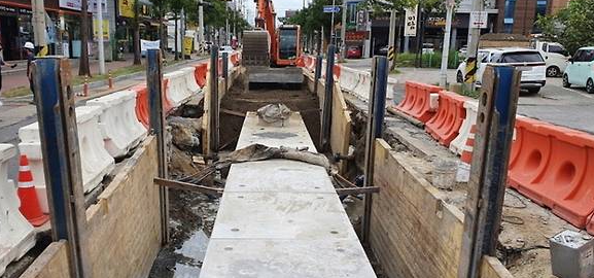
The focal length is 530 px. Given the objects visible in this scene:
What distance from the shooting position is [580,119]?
13944mm

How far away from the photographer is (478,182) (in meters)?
3.96

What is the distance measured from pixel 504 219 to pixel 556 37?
34522 millimetres

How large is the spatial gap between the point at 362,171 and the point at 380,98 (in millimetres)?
2929

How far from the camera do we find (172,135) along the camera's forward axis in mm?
10300

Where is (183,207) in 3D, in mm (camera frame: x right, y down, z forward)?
(-1906, 1152, 8882)

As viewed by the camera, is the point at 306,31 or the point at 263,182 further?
the point at 306,31

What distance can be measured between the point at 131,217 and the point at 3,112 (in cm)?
895

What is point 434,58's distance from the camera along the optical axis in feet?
132

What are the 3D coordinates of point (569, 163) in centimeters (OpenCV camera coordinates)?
(272, 24, 537)

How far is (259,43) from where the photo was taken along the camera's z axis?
24889mm

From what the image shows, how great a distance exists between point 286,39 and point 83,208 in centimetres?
2337

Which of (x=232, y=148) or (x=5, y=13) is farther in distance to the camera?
(x=5, y=13)

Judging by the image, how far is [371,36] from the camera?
60.0m

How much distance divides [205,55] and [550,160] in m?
49.1

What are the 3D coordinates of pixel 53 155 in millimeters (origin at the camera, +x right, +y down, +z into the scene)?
(-1725, 120, 3711)

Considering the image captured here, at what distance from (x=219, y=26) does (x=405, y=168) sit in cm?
6757

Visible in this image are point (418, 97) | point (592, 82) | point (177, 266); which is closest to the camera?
point (177, 266)

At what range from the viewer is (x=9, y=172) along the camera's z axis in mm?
6765

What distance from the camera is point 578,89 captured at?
22.5 m

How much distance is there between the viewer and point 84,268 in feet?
13.2

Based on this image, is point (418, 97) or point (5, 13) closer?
point (418, 97)

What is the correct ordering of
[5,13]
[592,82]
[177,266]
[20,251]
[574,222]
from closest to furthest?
[20,251] < [574,222] < [177,266] < [592,82] < [5,13]
